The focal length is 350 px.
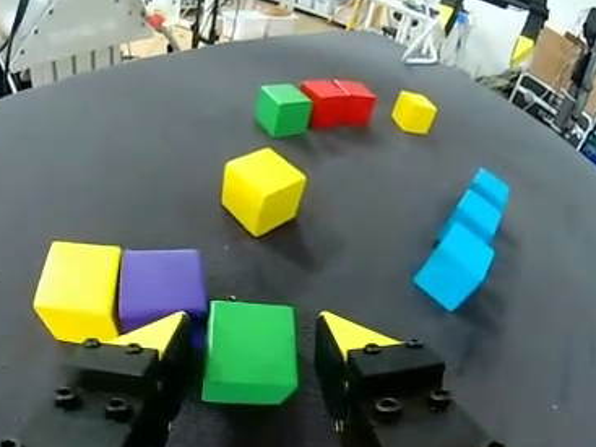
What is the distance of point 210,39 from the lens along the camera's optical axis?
1.358m

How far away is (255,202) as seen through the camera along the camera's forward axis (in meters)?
0.164

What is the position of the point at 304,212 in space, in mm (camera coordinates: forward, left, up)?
(203, -4, 7)

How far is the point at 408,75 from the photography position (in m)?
0.475

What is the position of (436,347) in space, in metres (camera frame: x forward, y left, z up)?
(0.156, -0.070, -0.063)

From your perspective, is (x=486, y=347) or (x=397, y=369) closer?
(x=397, y=369)

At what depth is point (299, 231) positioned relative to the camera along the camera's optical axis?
19.0cm

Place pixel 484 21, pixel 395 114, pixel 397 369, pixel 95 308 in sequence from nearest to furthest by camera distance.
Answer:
pixel 397 369 < pixel 95 308 < pixel 395 114 < pixel 484 21

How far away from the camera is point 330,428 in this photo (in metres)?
0.118

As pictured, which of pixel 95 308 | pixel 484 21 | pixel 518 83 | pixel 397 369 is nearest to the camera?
pixel 397 369

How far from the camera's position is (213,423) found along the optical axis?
109mm

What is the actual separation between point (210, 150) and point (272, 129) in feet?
0.168

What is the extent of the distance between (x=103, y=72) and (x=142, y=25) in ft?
1.080

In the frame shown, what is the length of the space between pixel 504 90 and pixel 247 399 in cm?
418.1

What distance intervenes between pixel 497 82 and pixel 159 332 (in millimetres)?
4207

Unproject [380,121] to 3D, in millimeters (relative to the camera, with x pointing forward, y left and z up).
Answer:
(322, -83, 99)

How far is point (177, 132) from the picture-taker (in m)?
0.230

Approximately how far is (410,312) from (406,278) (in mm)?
23

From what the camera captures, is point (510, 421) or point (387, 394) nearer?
point (387, 394)

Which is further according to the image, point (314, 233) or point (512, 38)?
point (512, 38)

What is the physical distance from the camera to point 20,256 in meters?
0.127

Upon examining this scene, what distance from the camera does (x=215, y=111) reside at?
0.261 meters

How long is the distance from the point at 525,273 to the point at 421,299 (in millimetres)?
108
